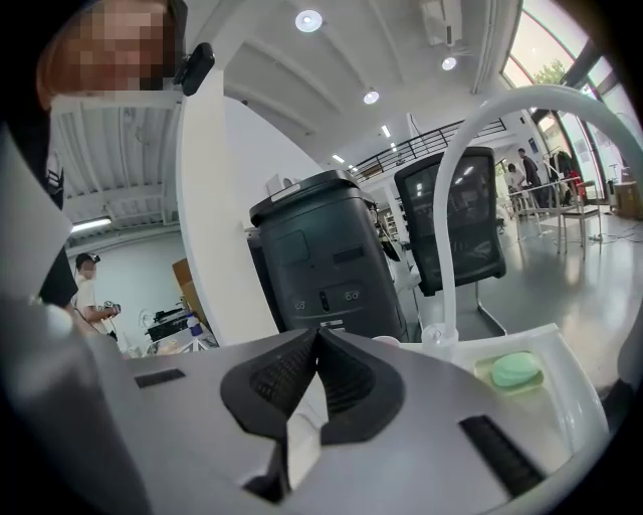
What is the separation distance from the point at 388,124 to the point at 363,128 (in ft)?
2.912

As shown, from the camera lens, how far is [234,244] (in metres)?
0.596

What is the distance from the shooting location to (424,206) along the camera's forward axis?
0.569m

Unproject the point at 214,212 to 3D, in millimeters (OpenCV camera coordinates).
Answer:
(-449, -174, 545)

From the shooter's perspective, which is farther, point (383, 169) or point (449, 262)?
point (383, 169)

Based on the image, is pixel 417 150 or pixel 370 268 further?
pixel 417 150

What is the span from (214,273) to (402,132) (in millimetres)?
6412

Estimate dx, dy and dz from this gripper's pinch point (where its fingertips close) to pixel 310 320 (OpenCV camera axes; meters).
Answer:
(-0.043, 0.241, 0.535)

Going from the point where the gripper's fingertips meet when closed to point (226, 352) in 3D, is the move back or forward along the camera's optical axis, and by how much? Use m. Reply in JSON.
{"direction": "back", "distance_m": 0.049}

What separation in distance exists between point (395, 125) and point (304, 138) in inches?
131.57

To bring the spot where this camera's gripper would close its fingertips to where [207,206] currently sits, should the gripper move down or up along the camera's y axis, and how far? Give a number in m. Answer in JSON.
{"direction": "up", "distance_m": 0.249}

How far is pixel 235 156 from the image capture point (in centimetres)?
164.2

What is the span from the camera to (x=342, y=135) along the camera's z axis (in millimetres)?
4774

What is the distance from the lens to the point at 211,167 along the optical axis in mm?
549

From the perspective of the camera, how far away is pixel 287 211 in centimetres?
61.9

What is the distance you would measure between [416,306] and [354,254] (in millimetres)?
862

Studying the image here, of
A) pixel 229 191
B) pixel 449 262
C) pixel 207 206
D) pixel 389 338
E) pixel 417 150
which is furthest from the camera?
pixel 417 150

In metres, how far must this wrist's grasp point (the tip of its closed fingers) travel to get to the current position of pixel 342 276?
0.488

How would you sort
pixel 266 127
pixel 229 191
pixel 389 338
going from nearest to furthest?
pixel 389 338 < pixel 229 191 < pixel 266 127

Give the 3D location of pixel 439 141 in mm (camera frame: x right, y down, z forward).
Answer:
(3632, -3495, 3330)

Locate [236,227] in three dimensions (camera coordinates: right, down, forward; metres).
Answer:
(-0.379, -0.117, 0.616)

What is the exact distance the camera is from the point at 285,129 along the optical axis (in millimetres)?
4330

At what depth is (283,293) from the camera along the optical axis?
2.256ft

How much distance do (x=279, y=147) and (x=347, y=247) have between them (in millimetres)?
2731

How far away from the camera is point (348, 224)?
571mm

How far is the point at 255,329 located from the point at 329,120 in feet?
20.675

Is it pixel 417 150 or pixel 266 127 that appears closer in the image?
pixel 266 127
